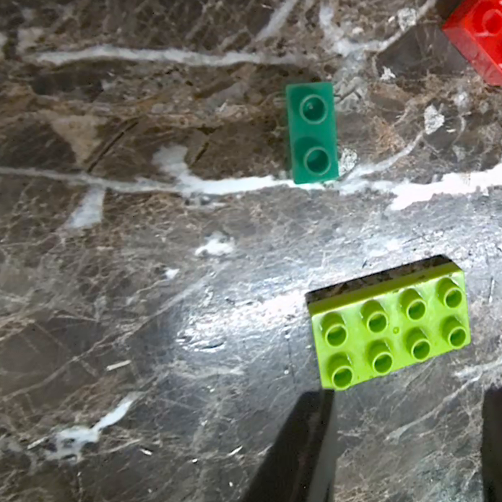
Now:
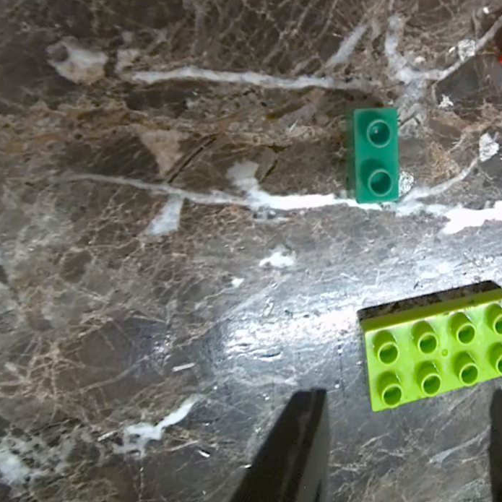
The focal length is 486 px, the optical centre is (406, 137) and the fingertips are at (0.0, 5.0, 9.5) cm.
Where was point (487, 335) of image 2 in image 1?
[438, 310]
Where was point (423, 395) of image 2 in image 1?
[375, 374]
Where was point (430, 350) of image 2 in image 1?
[380, 329]
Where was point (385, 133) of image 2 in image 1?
[320, 109]
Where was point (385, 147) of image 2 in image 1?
[321, 123]
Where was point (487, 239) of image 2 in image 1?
[437, 213]
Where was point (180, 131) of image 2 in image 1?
[96, 115]
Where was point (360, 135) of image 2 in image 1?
[293, 112]
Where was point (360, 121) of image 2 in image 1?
[293, 98]
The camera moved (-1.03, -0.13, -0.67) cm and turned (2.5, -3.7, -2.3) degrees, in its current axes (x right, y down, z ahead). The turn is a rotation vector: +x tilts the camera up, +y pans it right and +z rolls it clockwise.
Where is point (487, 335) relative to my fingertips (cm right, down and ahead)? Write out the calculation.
In image 1: (438, 310)
Lens distortion: small
With the camera's turn undone = (438, 310) rotated by (-2.5, 3.7, 2.3) degrees = (463, 337)
Shift in x = 463 - 487 = -24 px
Pixels from centre = 463 - 406 = 57 px
Depth = (focal length * move right - pixels from centre * move ahead) / shift = (486 * (-1.03) - 57 * (-0.67)) / (-24) = (-500.58 - (-38.19)) / (-24) = -462.39 / (-24) = 19.3 cm
Right of the camera ≈ 3.2 cm
Down from the camera ≈ 7.3 cm
From the fingertips = (right, down, depth) - fingertips = (3.2, 7.3, 19.3) - (0.0, 5.0, 9.5) = (3.2, 2.3, 9.8) cm
Between the fingers? no
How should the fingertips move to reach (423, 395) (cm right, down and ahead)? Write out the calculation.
In image 1: (375, 374)
Lens distortion: small
With the camera's turn undone = (375, 374) rotated by (-2.5, 3.7, 2.3) degrees = (396, 399)
Shift in x = 396 - 423 = -27 px
Pixels from centre = 396 - 406 = -10 px
Depth = (focal length * move right - pixels from centre * move ahead) / shift = (486 * (-1.03) - (-10) * (-0.67)) / (-27) = (-500.58 - 6.7) / (-27) = -507.28 / (-27) = 18.8 cm
Right of the camera ≈ 0.7 cm
Down from the camera ≈ 9.3 cm
From the fingertips = (right, down, depth) - fingertips = (0.7, 9.3, 18.8) - (0.0, 5.0, 9.5) = (0.7, 4.3, 9.3) cm
Between the fingers? no
